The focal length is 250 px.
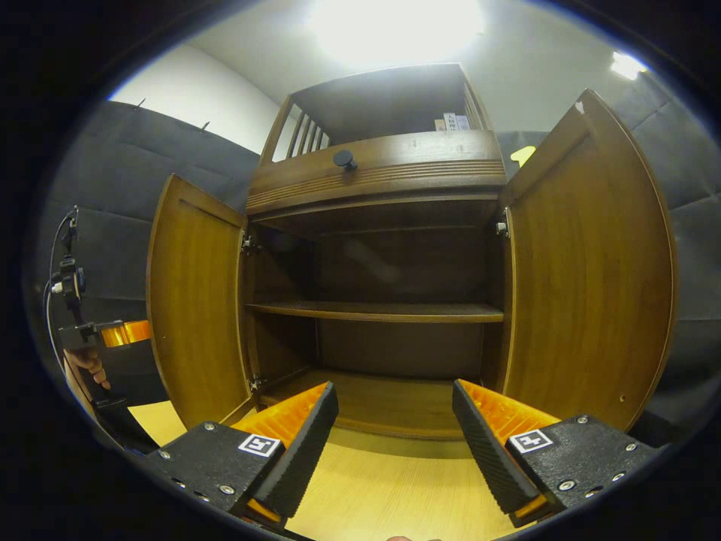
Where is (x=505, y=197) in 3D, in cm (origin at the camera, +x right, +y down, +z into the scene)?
(23.1, -13.7, 32.3)

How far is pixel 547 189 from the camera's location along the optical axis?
0.630ft

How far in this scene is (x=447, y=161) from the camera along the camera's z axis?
36.8 cm

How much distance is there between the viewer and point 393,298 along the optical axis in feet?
2.40

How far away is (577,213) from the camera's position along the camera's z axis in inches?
5.63

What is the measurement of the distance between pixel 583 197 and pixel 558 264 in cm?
8.9

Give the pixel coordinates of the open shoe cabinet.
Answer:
[384, 312]

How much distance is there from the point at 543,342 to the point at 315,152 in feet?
1.87

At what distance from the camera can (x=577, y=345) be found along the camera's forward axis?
0.14 metres

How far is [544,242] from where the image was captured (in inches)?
8.51

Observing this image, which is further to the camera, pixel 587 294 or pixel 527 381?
pixel 527 381

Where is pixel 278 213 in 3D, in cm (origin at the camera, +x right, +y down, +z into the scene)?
(-18.6, -14.4, 50.2)

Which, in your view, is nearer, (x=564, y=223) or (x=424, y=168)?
(x=564, y=223)

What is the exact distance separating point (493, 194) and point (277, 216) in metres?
0.44

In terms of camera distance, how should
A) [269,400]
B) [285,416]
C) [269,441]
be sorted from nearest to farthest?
[269,441]
[285,416]
[269,400]

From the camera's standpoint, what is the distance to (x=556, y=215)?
183 millimetres

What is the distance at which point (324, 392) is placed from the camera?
0.415 ft

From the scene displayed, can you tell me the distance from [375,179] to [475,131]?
0.24 metres
